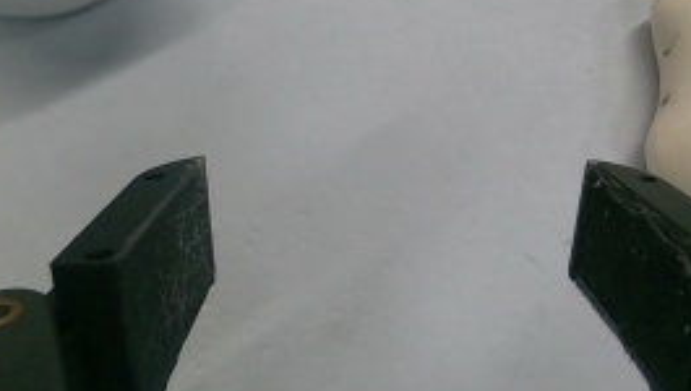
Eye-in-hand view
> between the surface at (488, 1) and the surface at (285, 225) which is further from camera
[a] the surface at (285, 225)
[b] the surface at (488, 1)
b
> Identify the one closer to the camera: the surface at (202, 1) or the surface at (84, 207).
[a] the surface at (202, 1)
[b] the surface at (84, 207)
b
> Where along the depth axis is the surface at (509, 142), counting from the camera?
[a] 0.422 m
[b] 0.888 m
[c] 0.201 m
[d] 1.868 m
c
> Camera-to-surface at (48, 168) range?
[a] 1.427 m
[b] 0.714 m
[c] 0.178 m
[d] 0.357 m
c
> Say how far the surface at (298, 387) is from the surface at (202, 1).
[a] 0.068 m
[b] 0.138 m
b
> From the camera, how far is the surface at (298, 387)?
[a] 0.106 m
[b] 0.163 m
b
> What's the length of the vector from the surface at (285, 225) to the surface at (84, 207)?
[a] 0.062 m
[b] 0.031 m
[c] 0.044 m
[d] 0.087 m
a
